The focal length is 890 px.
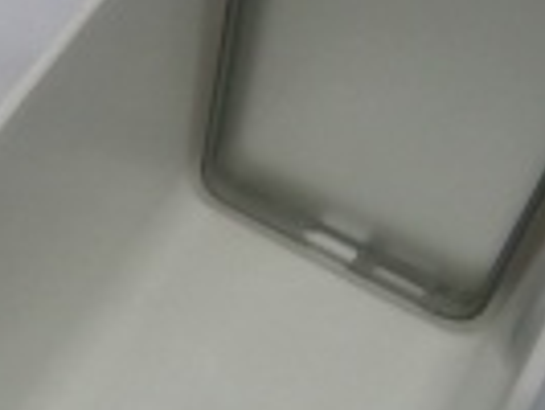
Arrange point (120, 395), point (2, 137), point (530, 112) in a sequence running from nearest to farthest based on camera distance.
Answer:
point (2, 137) < point (530, 112) < point (120, 395)

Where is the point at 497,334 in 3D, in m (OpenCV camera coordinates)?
(0.052, 0.031, 0.228)

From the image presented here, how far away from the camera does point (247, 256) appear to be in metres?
0.24

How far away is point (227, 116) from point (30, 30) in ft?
0.30

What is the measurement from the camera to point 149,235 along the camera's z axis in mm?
235

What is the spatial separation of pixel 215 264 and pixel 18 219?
74 mm

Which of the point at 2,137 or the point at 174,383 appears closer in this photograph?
the point at 2,137

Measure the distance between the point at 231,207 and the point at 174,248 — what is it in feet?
0.06

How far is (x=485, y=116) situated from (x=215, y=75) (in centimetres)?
6.9

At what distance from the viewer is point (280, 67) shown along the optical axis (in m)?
0.21

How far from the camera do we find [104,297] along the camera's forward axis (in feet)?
0.74

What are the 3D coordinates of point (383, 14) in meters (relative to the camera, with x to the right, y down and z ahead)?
(0.023, -0.040, 0.193)

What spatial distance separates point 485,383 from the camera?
222 mm

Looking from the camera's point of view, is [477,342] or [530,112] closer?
[530,112]

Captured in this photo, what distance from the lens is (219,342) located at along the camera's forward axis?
0.23 m

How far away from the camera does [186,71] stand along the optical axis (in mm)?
214

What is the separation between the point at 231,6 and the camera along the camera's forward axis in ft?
0.67

